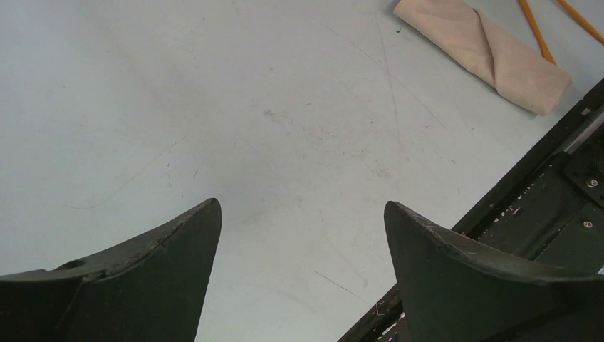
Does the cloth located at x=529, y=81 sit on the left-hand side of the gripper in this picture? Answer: no
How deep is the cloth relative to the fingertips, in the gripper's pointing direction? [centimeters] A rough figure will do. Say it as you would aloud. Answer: twenty-eight centimetres
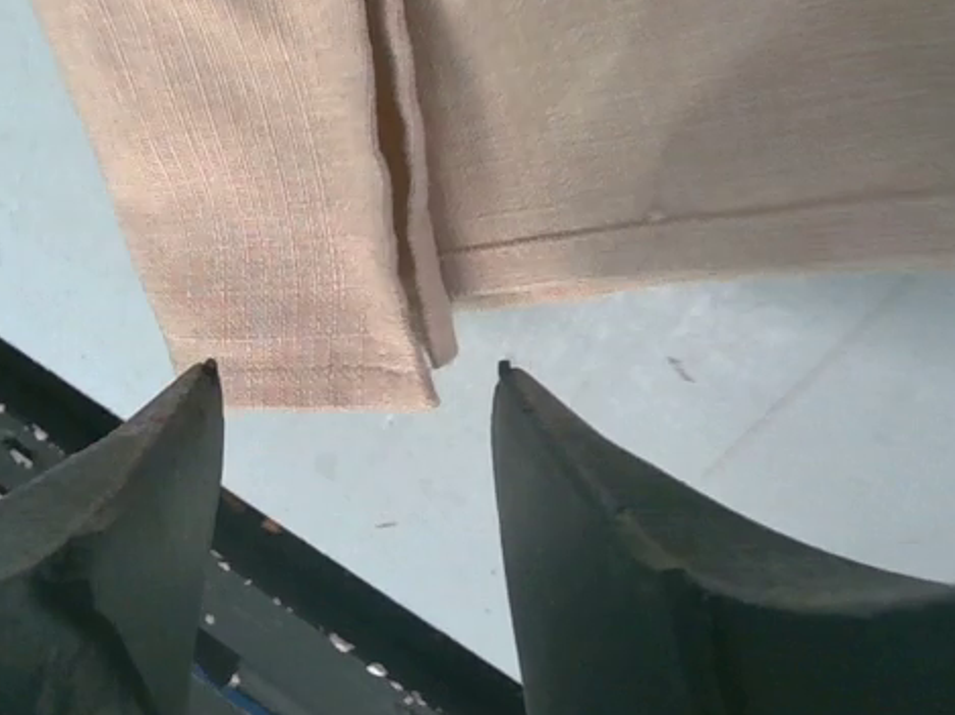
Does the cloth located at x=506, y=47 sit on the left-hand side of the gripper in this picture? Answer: no
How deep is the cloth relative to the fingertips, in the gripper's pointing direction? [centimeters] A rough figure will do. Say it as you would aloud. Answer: five centimetres
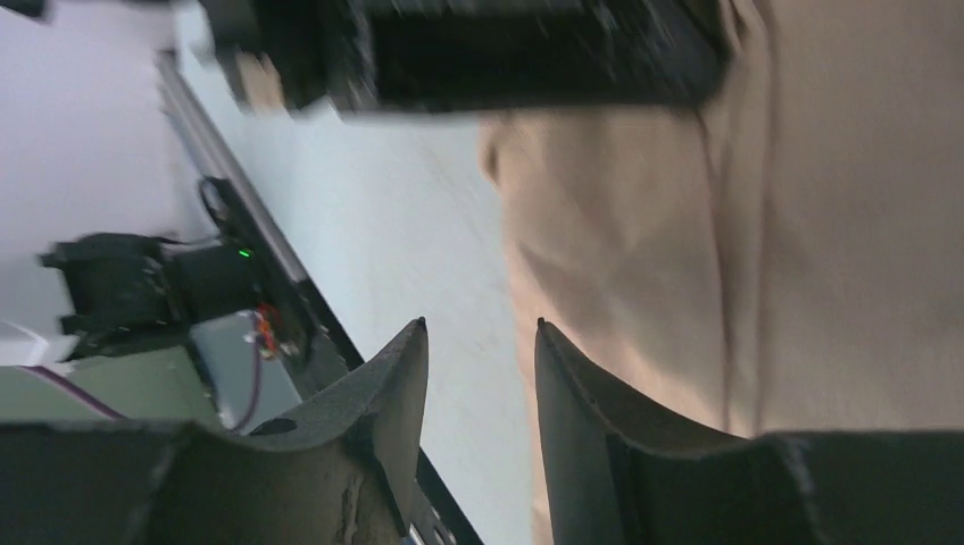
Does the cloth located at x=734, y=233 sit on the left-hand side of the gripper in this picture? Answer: no
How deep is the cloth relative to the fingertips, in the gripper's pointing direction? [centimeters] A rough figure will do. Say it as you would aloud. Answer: one centimetre
